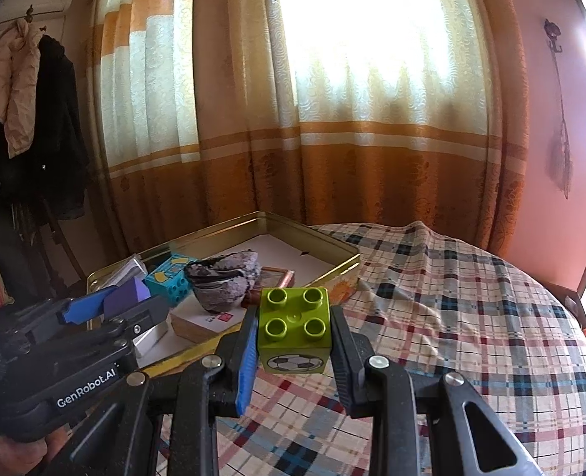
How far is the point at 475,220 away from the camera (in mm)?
537

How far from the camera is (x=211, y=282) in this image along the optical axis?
20.3 centimetres

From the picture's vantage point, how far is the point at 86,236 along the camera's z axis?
1348 mm

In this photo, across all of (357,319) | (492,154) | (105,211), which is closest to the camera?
(357,319)

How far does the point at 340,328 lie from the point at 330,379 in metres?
0.123

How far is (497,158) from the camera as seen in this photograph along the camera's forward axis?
17.14 inches

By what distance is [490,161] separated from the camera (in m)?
0.453

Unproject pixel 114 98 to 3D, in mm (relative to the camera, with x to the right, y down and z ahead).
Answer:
(-938, -750, 960)

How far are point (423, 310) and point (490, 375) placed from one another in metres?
0.109

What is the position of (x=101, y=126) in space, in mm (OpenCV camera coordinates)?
(-1063, -632, 1030)

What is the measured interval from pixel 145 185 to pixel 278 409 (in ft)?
3.840

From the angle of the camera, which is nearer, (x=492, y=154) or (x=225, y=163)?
(x=492, y=154)

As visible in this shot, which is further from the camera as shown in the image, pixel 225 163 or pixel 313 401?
pixel 225 163

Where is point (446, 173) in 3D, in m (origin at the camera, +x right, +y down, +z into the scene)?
(0.404, -0.174, 0.573)

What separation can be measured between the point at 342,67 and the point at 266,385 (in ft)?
2.345

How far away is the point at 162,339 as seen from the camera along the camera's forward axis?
22.1 cm

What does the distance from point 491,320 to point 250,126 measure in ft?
2.530

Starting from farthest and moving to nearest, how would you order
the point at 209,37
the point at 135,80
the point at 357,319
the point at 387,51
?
the point at 135,80 > the point at 209,37 > the point at 387,51 > the point at 357,319

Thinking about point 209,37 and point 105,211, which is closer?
point 209,37

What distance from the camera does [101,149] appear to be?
3.631ft

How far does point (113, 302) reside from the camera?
15.2cm

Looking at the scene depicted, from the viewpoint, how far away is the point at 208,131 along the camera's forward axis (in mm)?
686

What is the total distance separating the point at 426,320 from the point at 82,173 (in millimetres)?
1420
